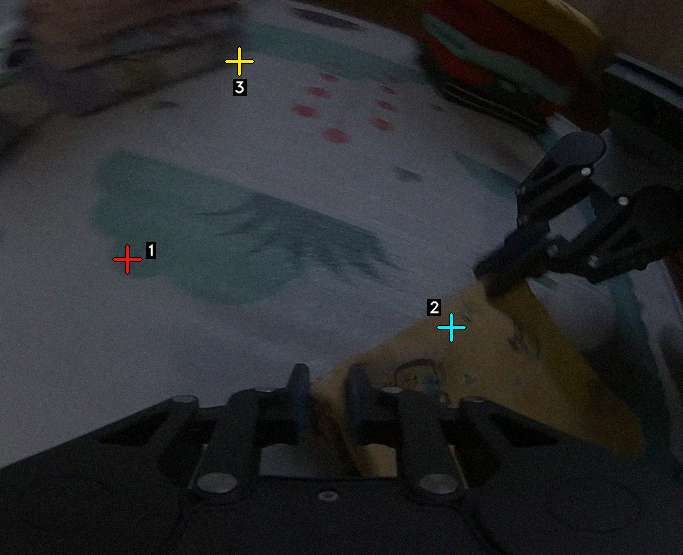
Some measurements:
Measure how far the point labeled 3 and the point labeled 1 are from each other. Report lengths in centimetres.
31.2cm
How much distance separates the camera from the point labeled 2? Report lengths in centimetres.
20.1cm
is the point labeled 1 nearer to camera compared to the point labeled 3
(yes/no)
Yes
